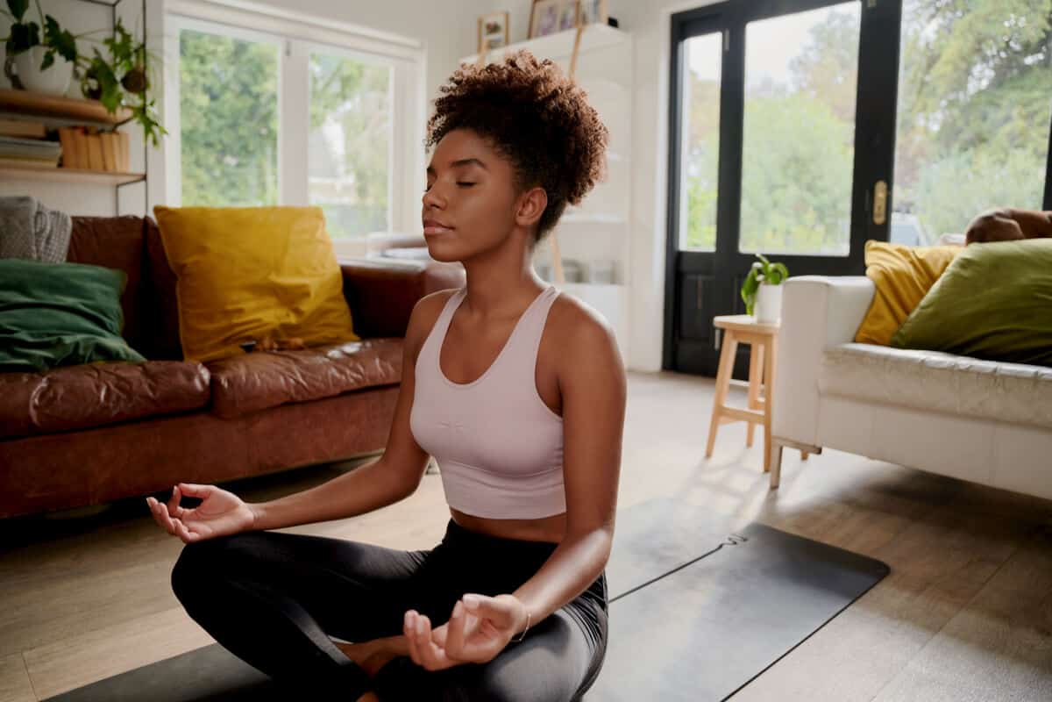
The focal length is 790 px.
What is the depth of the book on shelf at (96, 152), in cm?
375.4
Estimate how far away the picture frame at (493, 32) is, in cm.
530.9
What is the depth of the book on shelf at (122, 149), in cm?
385.5
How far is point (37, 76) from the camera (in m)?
3.529
